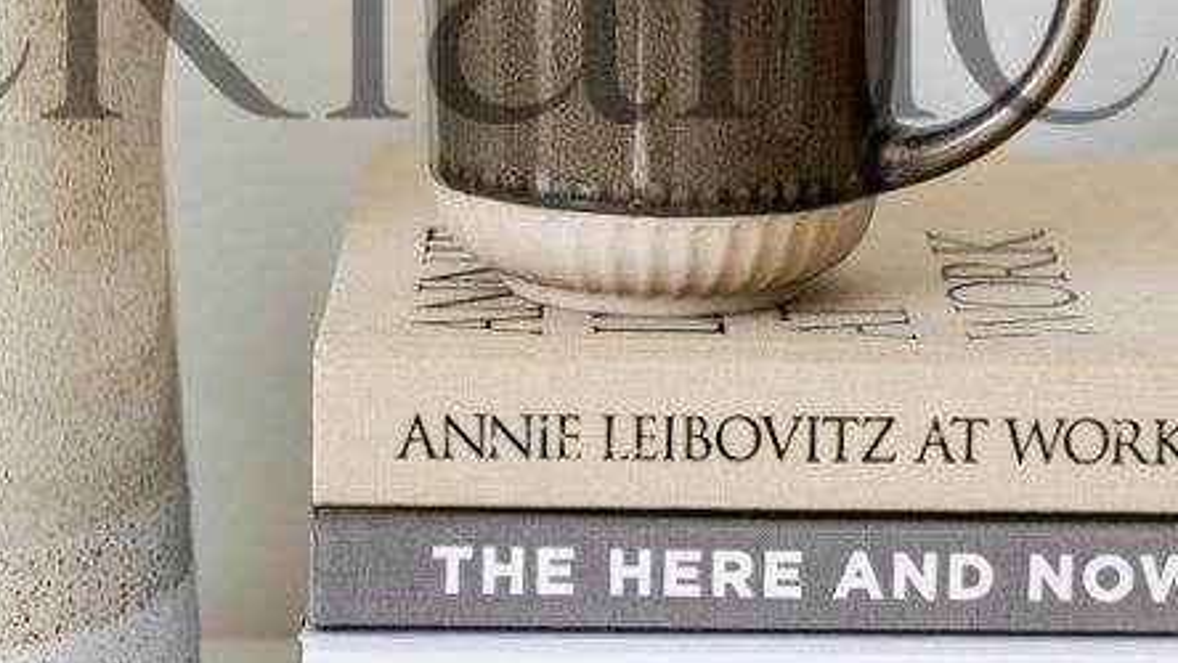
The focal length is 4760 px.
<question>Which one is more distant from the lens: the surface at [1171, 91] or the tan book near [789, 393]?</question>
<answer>the surface at [1171, 91]</answer>
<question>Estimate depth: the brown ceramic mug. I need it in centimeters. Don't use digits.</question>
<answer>seventy-seven centimetres</answer>
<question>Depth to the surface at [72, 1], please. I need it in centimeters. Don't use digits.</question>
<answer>seventy-nine centimetres</answer>
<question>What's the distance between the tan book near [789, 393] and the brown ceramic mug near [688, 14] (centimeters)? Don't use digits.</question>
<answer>six centimetres</answer>
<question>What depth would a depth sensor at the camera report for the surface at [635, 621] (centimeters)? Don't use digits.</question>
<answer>seventy-seven centimetres</answer>
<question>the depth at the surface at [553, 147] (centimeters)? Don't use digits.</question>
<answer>seventy-nine centimetres</answer>
